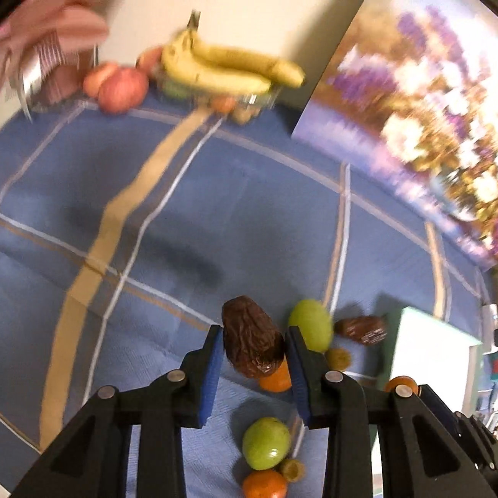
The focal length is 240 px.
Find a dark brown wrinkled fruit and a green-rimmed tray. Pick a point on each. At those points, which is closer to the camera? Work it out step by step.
Dark brown wrinkled fruit: at (251, 341), depth ≈ 10.6 cm
Green-rimmed tray: at (435, 360), depth ≈ 24.9 cm
Compare the depths: 10.6 < 24.9
Closer: dark brown wrinkled fruit
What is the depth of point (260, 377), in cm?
11.2
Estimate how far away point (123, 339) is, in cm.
16.7
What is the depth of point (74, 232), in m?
0.18
